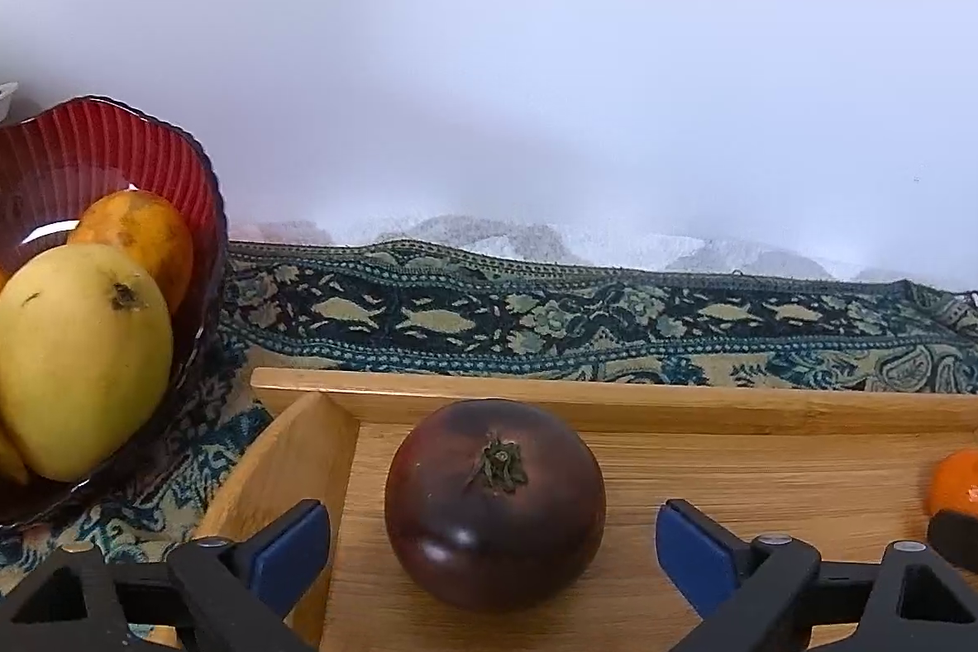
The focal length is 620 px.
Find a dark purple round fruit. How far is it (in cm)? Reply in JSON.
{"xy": [494, 502], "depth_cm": 16.2}
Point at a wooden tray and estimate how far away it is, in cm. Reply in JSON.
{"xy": [747, 454], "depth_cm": 23.2}
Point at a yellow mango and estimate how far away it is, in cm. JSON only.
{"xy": [78, 357], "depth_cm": 16.9}
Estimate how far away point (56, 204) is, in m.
0.252
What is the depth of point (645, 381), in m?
0.279
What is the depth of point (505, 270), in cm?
36.4
